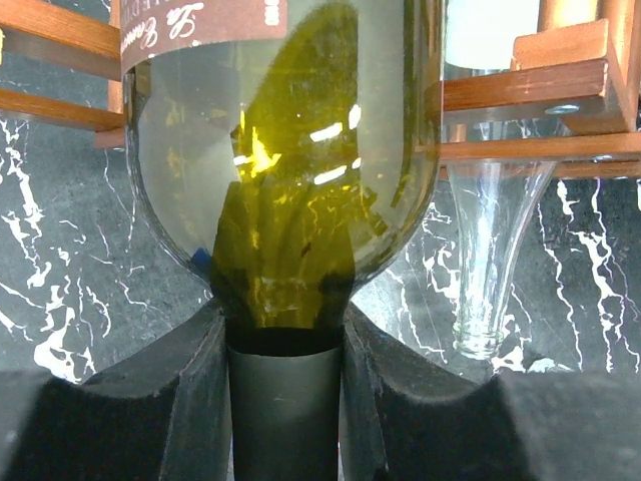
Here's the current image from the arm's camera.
Range to the wine bottle at pixel (275, 180)?
A) 301 mm
B) 128 mm
C) 84 mm
D) 196 mm
=> C)
need distance the wine rack at pixel (556, 90) to point (410, 293)
A) 257 mm
B) 157 mm
=> A)
Tell me the distance from the viewpoint to point (306, 57).
A) 130 mm
B) 45 mm
C) 221 mm
D) 76 mm
=> D)
Tell me by how much point (633, 64) is farther from the camera than the wine rack at pixel (556, 90).
A) 176 mm
B) 80 mm
=> B)
I'd like the distance from the camera to point (339, 108).
A) 134 mm
B) 82 mm
C) 220 mm
=> B)
Can you estimate how far the wine bottle at pixel (275, 180) is from point (633, 64)?
A) 362 mm
B) 99 mm
C) 189 mm
D) 693 mm
=> C)
Give me the range from the camera to point (410, 293).
A) 355 mm
B) 568 mm
=> A)
